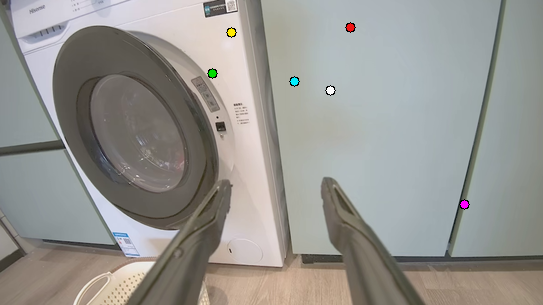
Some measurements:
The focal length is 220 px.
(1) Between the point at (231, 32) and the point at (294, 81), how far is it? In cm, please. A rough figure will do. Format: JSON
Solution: {"estimate_cm": 16}
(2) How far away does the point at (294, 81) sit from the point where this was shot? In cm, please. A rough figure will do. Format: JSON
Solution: {"estimate_cm": 45}
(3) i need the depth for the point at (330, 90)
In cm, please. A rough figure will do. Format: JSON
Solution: {"estimate_cm": 45}
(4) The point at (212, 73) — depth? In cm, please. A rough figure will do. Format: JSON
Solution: {"estimate_cm": 46}
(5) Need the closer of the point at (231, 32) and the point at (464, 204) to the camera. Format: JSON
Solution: {"estimate": "point at (231, 32)"}
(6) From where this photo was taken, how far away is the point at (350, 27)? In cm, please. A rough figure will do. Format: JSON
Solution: {"estimate_cm": 40}
